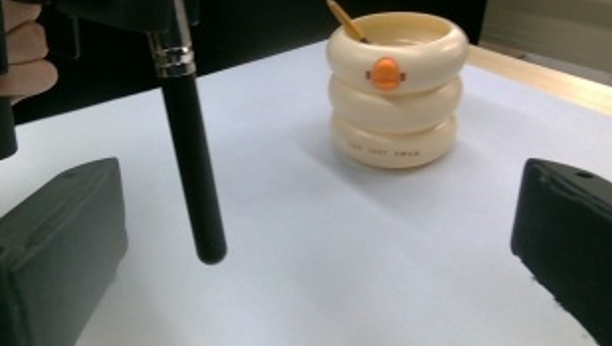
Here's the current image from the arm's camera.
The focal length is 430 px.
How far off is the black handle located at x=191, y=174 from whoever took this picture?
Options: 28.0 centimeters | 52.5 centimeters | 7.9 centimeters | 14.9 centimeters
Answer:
14.9 centimeters
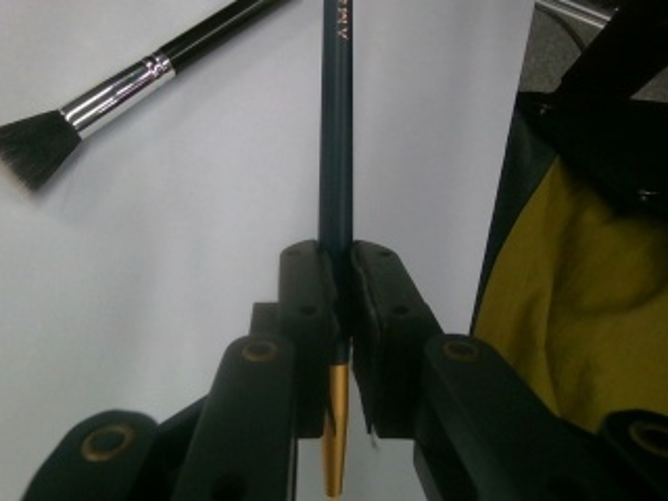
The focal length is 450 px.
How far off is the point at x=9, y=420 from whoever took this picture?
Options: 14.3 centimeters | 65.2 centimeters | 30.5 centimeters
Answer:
14.3 centimeters
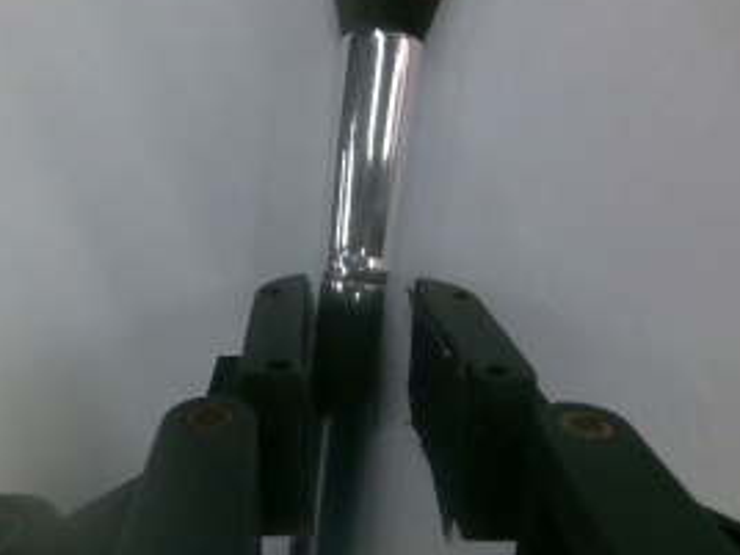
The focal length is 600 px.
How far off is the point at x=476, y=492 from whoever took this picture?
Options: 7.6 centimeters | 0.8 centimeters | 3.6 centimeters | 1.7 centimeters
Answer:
7.6 centimeters
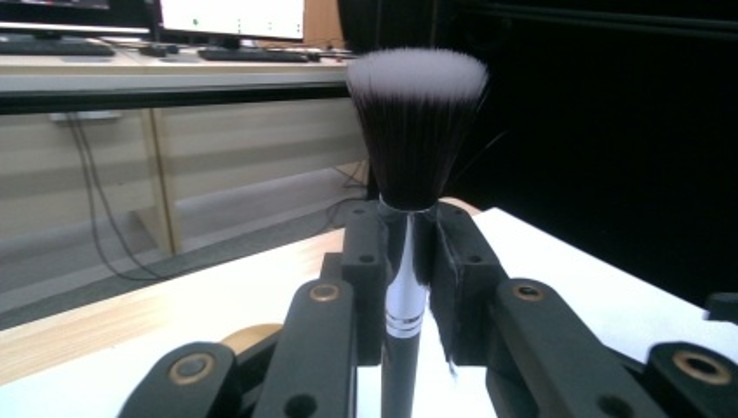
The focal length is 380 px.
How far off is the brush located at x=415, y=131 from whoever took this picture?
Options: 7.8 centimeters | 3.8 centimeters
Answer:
7.8 centimeters
